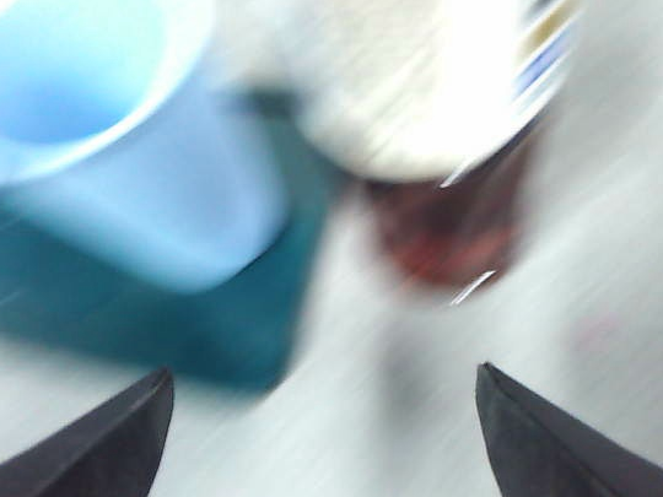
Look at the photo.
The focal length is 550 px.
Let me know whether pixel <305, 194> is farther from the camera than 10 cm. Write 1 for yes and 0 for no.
1

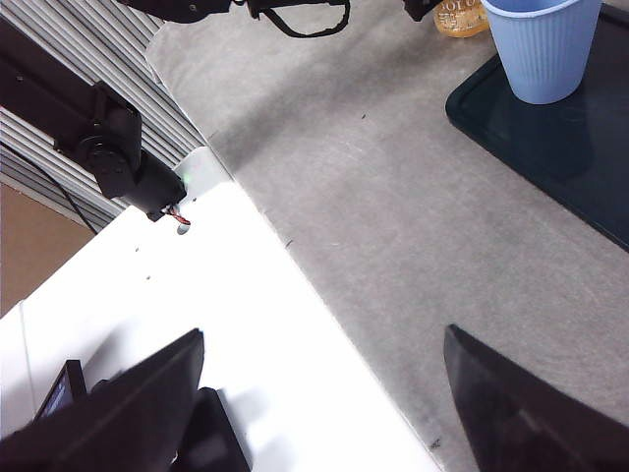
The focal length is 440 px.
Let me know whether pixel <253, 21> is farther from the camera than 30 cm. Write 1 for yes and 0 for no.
1

